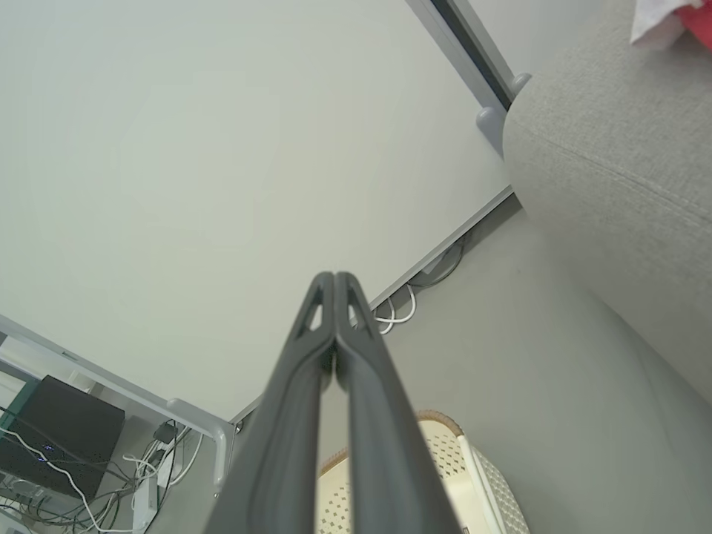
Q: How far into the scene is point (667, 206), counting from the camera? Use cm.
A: 22.0 cm
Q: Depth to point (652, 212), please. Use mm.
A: 230 mm
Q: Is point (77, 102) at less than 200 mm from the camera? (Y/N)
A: N
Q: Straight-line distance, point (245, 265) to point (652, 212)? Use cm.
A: 65.6 cm
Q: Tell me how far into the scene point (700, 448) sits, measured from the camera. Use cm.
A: 38.7 cm
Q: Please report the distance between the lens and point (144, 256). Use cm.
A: 69.1 cm
